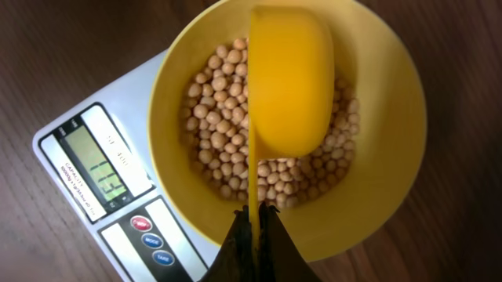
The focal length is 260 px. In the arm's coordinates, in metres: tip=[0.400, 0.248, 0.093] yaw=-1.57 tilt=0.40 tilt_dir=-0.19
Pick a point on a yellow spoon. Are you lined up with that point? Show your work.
Yellow spoon: at (290, 61)
Spot straight below the gripper: (242, 199)
Error right in the picture ≈ 0.017 m
Error up in the picture ≈ 0.065 m
Picture right, in the arm's axes = (cos(yaw), sin(yaw)) = (cos(-1.57), sin(-1.57)) = (0.001, -1.000)
Picture up, in the arm's axes = (-sin(yaw), cos(yaw)) = (1.000, 0.001)
Move = error right × picture right + error up × picture up = 0.017 × (0.001, -1.000) + 0.065 × (1.000, 0.001) = (0.065, -0.017) m
Goal = tip + move = (0.400, 0.248) + (0.065, -0.017) = (0.465, 0.231) m
Length of the move = √(0.065² + (-0.017)²) = 0.067 m
Lined up (within 0.02 m)? 0.067 ≥ 0.02, so no
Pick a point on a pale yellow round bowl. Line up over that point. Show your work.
Pale yellow round bowl: at (328, 224)
Spot straight below the gripper: (242, 199)
Error right in the picture ≈ 0.044 m
Error up in the picture ≈ -0.009 m
Picture right, in the arm's axes = (cos(yaw), sin(yaw)) = (cos(-1.57), sin(-1.57)) = (0.001, -1.000)
Picture up, in the arm's axes = (-sin(yaw), cos(yaw)) = (1.000, 0.001)
Move = error right × picture right + error up × picture up = 0.044 × (0.001, -1.000) + (-0.009) × (1.000, 0.001) = (-0.009, -0.044) m
Goal = tip + move = (0.400, 0.248) + (-0.009, -0.044) = (0.391, 0.204) m
Length of the move = √((-0.009)² + (-0.044)²) = 0.045 m
Lined up already (within 0.02 m)? 0.045 ≥ 0.02, so no
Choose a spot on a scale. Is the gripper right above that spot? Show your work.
Scale: at (91, 145)
Spot straight below the gripper: (242, 199)
Error right in the picture ≈ -0.098 m
Error up in the picture ≈ 0.028 m
Picture right, in the arm's axes = (cos(yaw), sin(yaw)) = (cos(-1.57), sin(-1.57)) = (0.001, -1.000)
Picture up, in the arm's axes = (-sin(yaw), cos(yaw)) = (1.000, 0.001)
Move = error right × picture right + error up × picture up = -0.098 × (0.001, -1.000) + 0.028 × (1.000, 0.001) = (0.028, 0.098) m
Goal = tip + move = (0.400, 0.248) + (0.028, 0.098) = (0.428, 0.346) m
Length of the move = √(0.028² + 0.098²) = 0.102 m
Lined up (within 0.02 m)? 0.102 ≥ 0.02, so no
